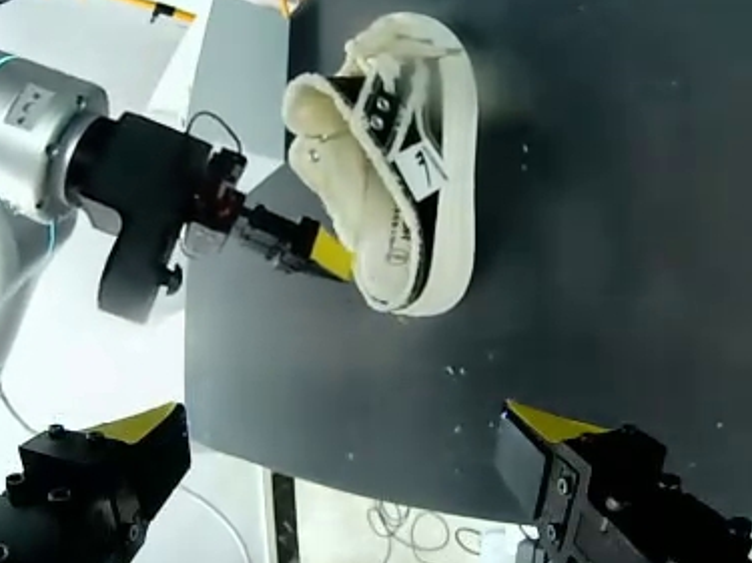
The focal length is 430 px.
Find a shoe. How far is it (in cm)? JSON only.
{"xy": [386, 129], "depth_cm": 26.4}
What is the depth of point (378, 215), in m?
0.301
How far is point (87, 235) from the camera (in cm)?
141.9
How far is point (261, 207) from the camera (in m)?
0.258
